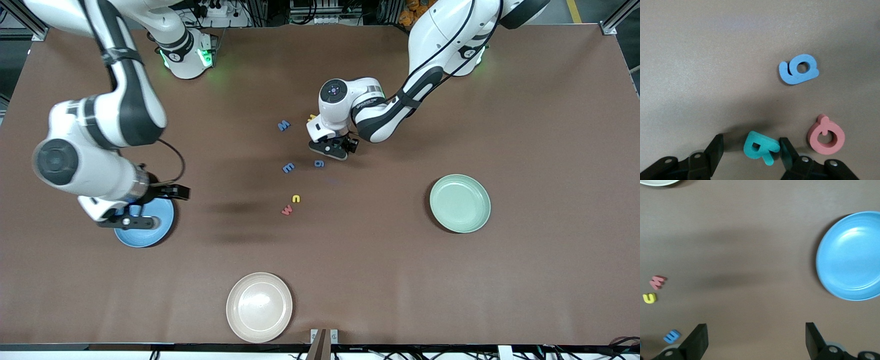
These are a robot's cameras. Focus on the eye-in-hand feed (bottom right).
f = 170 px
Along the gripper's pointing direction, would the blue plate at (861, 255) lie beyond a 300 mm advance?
no
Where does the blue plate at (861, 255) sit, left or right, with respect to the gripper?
right
